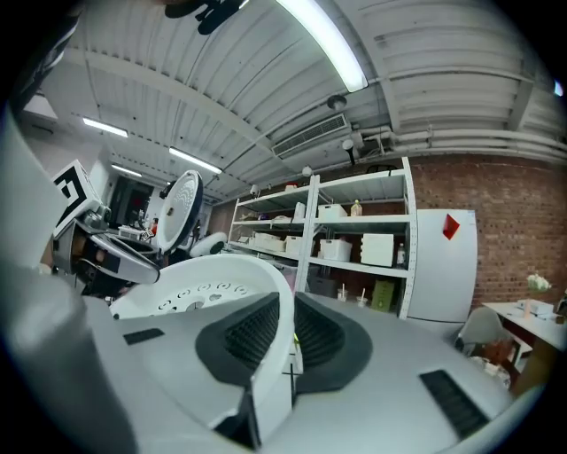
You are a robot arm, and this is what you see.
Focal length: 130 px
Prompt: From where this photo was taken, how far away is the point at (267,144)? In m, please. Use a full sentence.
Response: The point at (267,144) has a depth from the camera of 2.06m.

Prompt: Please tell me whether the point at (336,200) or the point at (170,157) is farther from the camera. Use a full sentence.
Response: When the point at (336,200) and the point at (170,157) are compared by camera distance, the farther is the point at (170,157).

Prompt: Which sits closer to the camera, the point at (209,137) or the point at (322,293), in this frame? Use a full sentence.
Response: Between the point at (209,137) and the point at (322,293), the lens is nearest to the point at (322,293).

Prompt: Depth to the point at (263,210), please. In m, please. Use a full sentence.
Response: The distance from the camera to the point at (263,210) is 2.90m.

